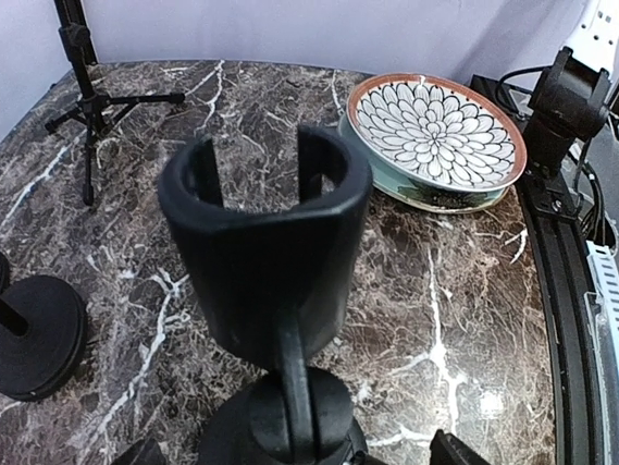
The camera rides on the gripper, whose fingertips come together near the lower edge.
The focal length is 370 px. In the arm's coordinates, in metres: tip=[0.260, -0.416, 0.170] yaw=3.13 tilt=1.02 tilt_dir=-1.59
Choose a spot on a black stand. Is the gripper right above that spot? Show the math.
Black stand: pixel (32, 343)
Spot straight below the gripper: (297, 460)
Offset right in the image: about -0.208 m
Offset up in the image: about 0.080 m
Image right, in the arm's axes = (cos(yaw), sin(yaw)) = (cos(3.13), sin(3.13)) = (-1.000, 0.012)
Image up, in the arm's axes = (-sin(yaw), cos(yaw)) = (-0.012, -1.000)
Move = offset right * image right + offset up * image up = -0.208 * (-1.000, 0.012) + 0.080 * (-0.012, -1.000) = (0.207, -0.082) m
Goal = tip + move = (0.260, -0.416) + (0.207, -0.082) = (0.467, -0.498) m
Length of the move = sqrt(0.207^2 + (-0.082)^2) = 0.223 m
Lined up (within 0.02 m)? 0.223 >= 0.02, so no
